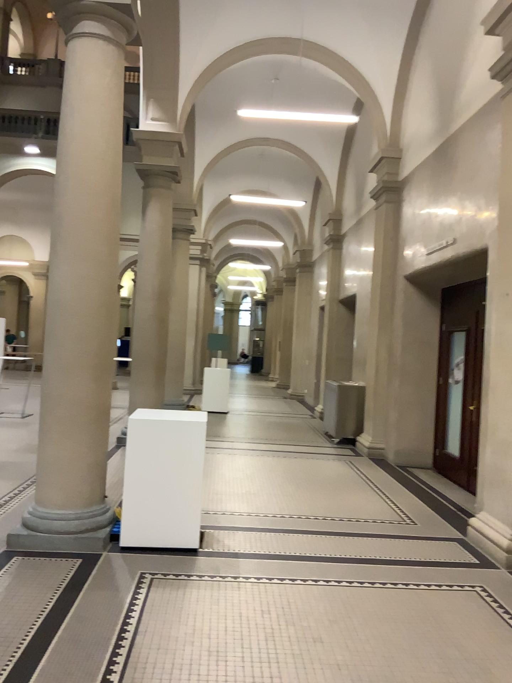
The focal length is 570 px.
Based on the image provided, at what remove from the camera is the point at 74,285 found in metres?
4.38

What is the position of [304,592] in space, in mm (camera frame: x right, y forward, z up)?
(320, 3717, -1685)

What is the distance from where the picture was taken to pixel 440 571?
423cm

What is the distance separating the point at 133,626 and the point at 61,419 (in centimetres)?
171

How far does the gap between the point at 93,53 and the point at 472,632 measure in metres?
4.75

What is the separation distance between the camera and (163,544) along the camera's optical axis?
14.2 ft

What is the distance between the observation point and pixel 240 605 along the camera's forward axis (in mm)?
3477

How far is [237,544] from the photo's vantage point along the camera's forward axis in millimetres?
4480

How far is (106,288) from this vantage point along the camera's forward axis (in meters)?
4.55

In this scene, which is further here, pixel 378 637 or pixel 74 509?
pixel 74 509

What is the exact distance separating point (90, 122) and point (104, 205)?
25.1 inches

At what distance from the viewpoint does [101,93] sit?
4.40 metres

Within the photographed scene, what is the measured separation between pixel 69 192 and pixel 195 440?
2147 mm

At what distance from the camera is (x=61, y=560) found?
4.03 meters

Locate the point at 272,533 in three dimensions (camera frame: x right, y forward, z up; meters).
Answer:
(0.14, 4.77, -1.67)

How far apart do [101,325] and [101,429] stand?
0.83 metres

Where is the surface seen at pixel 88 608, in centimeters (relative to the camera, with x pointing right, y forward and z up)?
(-98, 333, -160)

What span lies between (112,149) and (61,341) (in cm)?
154

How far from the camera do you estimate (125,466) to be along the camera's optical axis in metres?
4.37
